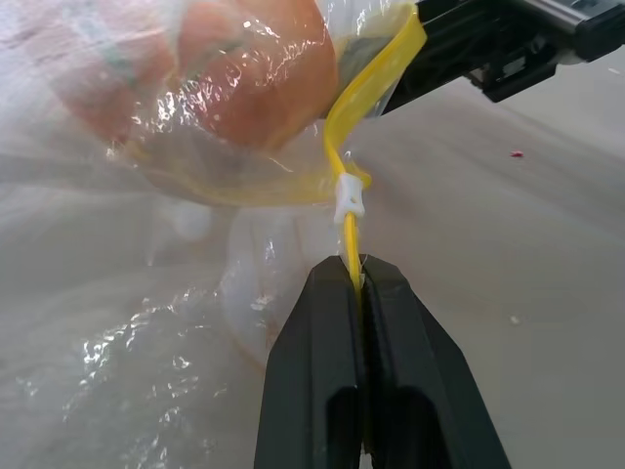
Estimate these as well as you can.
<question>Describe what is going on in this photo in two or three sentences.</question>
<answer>Black gripper jaws at the bottom of the view are closed around a thin yellow cord with a small white piece on it. The cord leads up to a yellow band by a clear bag with rounded orange-red items in it. A black mechanical part, perhaps another gripper, reaches in from the top right over a pale surface.</answer>
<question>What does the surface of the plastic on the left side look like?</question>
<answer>It is shiny and wrinkled, with many small bright glints of light.</answer>
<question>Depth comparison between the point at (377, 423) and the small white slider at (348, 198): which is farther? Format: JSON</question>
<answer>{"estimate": "small white slider at (348, 198)"}</answer>
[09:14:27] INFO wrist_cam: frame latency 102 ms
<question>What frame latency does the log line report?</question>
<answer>The log line reports a frame latency of 102 ms.</answer>
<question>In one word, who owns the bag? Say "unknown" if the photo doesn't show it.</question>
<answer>Unknown</answer>
